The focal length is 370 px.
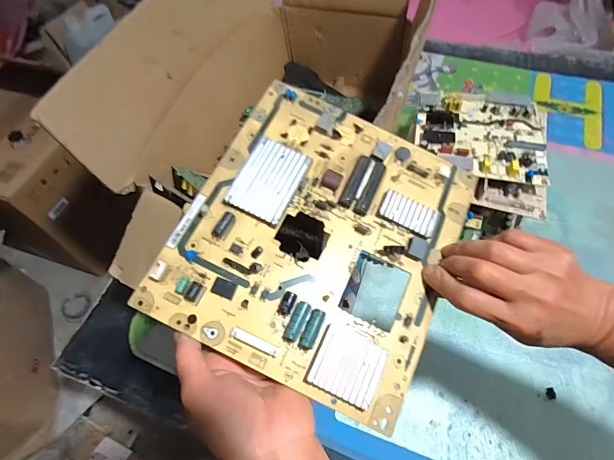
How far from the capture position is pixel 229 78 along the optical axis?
0.711m

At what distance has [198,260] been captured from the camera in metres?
0.295

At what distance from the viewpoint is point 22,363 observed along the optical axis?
0.691m

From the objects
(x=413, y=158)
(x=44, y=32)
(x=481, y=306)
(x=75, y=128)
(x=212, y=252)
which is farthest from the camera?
(x=44, y=32)

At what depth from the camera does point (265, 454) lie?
0.225 meters

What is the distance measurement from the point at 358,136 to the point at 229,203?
139mm

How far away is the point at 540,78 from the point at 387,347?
0.835m

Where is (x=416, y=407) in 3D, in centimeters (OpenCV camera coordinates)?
(14.9, 24.2, 50.5)

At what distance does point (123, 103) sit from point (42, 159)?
1.126 ft

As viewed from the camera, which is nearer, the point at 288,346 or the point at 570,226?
the point at 288,346

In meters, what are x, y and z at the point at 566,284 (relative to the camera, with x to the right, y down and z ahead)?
(0.189, 0.040, 0.269)

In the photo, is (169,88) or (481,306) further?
(169,88)

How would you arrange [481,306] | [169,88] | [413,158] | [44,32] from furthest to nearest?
[44,32] > [169,88] > [413,158] > [481,306]

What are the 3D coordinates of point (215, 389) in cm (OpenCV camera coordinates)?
(-5.9, 10.4, 24.0)

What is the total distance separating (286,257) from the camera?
0.998ft

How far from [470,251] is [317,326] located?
133 mm

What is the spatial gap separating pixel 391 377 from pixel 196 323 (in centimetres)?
15.4

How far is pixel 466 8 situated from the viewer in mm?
1164

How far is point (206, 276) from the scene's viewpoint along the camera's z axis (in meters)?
0.291

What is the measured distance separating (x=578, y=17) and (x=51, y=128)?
1.137 m

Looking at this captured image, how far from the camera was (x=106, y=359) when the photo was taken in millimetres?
567

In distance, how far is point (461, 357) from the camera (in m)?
0.540
